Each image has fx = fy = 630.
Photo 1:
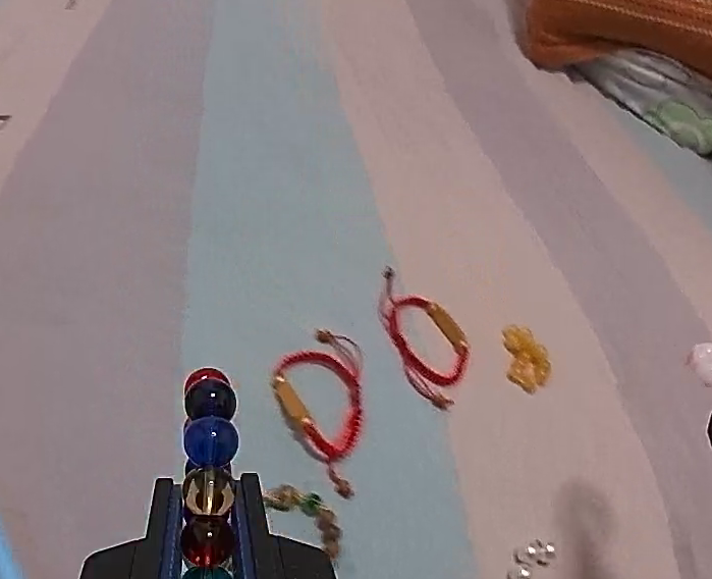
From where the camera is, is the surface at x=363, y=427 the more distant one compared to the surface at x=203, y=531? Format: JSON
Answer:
{"answer": true}
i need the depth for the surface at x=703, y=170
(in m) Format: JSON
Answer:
{"answer_m": 0.828}
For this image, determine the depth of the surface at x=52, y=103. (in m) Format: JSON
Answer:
{"answer_m": 0.534}
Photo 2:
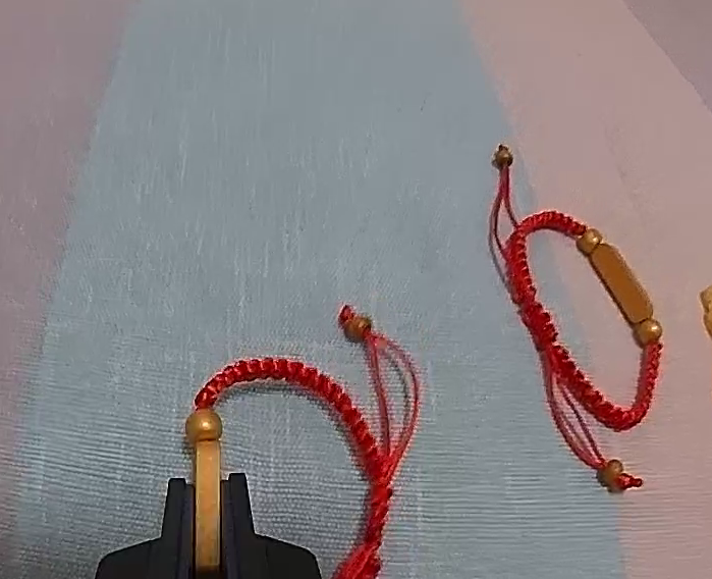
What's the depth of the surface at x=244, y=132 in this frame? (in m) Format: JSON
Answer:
{"answer_m": 0.197}
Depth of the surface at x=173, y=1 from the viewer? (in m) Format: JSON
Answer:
{"answer_m": 0.240}
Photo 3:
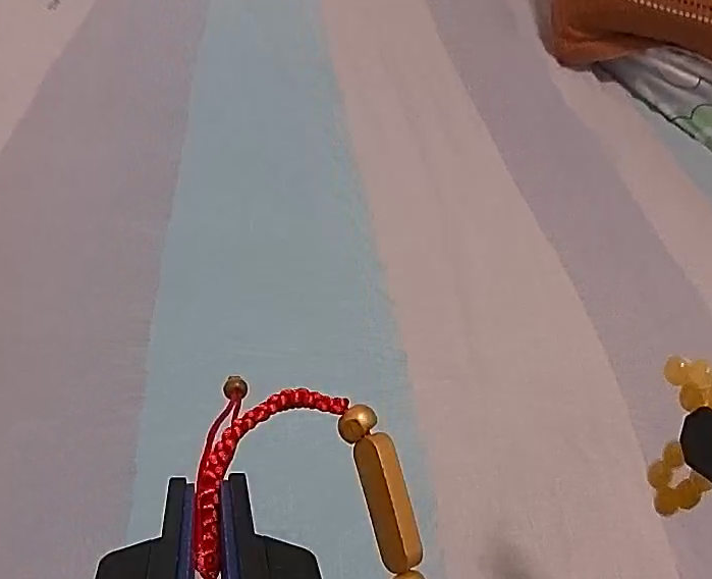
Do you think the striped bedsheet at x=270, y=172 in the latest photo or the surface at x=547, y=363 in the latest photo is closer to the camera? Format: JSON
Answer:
{"answer": "surface at x=547, y=363 in the latest photo"}
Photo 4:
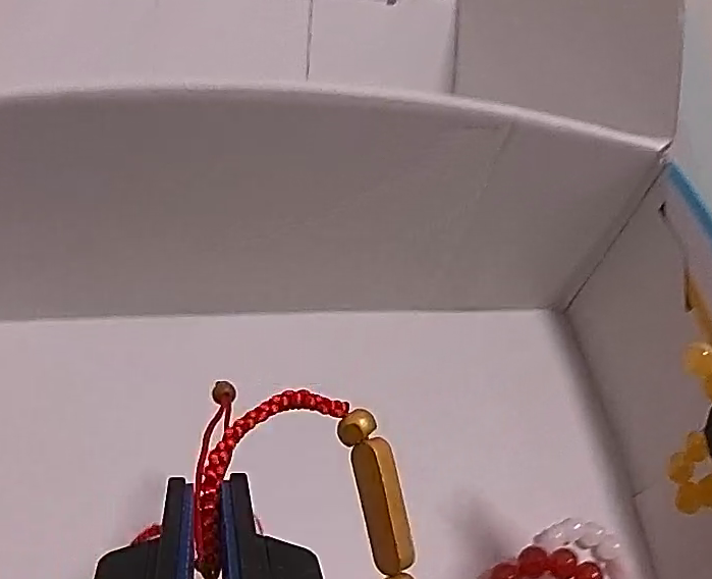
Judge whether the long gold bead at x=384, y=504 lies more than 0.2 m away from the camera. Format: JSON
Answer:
{"answer": false}
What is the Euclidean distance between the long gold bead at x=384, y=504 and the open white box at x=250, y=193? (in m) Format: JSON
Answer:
{"answer_m": 0.146}
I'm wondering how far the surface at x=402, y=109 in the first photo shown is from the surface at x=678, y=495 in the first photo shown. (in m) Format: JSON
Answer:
{"answer_m": 0.473}
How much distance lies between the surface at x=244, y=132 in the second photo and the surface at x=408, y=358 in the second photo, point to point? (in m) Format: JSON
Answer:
{"answer_m": 0.092}
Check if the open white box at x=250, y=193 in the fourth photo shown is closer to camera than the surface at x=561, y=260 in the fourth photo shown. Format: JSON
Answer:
{"answer": true}
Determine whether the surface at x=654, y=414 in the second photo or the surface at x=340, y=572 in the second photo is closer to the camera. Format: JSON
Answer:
{"answer": "surface at x=340, y=572 in the second photo"}
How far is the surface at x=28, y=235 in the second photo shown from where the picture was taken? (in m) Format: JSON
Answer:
{"answer_m": 0.156}
